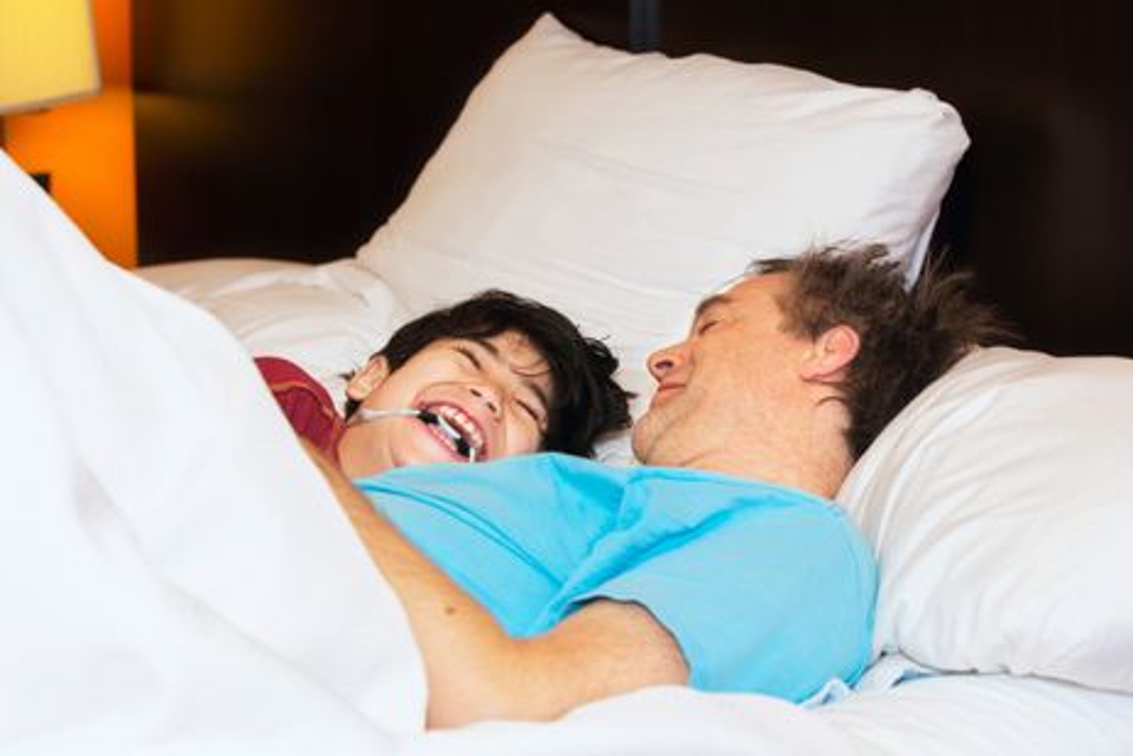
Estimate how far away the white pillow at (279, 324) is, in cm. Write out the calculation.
Endpoints: (140, 269), (343, 409)
Real size ≈ 26.3 cm
Size in pixels = √((343 - 140)² + (409 - 269)²) = 247 px
Focal length ≈ 2170 px
Distance = focal length × real size / size in pixels = 2170 × 26.3 / 247 = 231.1 cm
